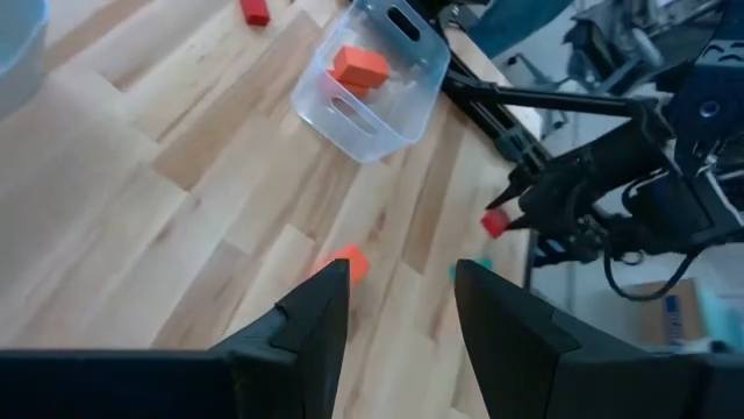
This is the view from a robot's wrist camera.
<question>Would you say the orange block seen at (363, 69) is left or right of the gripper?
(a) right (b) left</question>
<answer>b</answer>
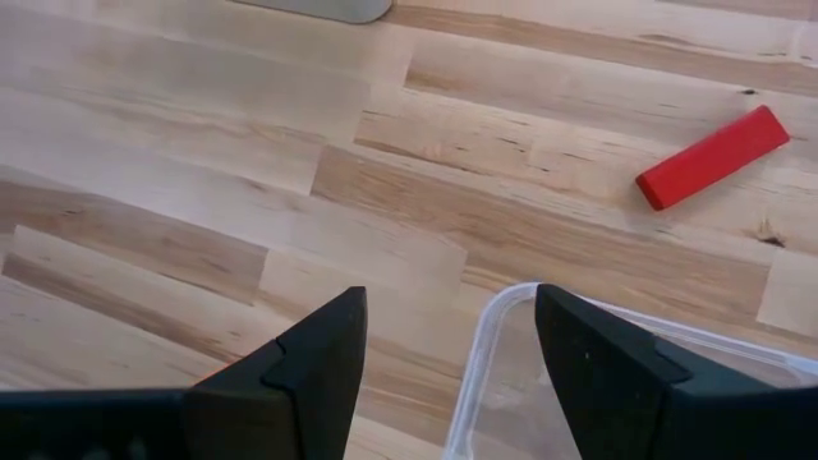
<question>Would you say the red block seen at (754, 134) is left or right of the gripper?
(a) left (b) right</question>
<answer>b</answer>
